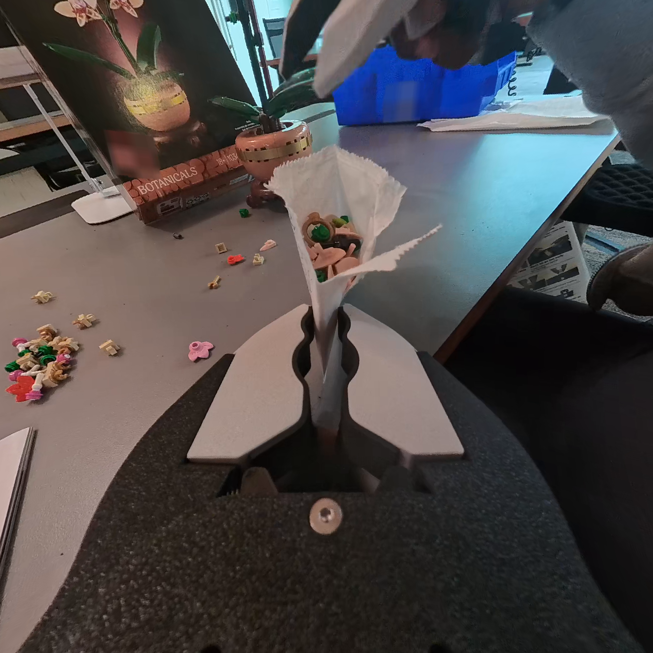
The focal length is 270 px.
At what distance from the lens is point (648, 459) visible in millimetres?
150

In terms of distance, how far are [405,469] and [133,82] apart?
0.421 metres

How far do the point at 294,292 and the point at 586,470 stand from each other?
226 mm

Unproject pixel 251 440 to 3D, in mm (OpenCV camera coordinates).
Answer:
(-18, 28, 67)

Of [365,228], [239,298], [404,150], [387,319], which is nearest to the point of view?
[365,228]

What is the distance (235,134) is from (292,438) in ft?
1.287

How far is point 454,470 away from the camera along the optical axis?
0.198ft

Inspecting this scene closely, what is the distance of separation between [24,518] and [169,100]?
0.380m

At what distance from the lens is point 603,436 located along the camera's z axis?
17.7 centimetres

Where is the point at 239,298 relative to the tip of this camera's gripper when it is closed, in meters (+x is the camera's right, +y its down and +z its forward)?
(-0.068, -0.013, 0.069)

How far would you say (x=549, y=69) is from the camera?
68.41 inches

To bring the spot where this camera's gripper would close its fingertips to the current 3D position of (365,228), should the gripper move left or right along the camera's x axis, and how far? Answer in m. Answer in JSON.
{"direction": "right", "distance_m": 0.021}

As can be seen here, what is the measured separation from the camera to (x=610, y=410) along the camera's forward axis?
18.5cm

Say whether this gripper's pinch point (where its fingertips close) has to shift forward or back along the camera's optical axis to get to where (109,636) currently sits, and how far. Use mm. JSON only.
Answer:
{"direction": "back", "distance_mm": 106}

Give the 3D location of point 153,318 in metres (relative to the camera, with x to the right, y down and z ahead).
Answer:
(-0.133, -0.006, 0.210)

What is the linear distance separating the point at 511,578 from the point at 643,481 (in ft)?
0.599

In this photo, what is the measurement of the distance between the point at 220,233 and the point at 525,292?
0.352 meters

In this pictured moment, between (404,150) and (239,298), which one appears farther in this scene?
(404,150)

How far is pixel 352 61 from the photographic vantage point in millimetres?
126

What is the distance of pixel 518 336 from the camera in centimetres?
28.0

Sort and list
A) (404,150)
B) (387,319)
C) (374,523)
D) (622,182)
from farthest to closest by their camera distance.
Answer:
(404,150) > (622,182) > (387,319) > (374,523)

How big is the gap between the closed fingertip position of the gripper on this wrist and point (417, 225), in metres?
0.159

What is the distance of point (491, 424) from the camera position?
0.070 m

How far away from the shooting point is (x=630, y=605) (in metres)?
0.137

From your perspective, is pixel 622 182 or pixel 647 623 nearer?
pixel 647 623

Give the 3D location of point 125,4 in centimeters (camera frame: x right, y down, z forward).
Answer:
(-20.1, -32.2, 27.5)

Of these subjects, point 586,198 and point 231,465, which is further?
point 586,198
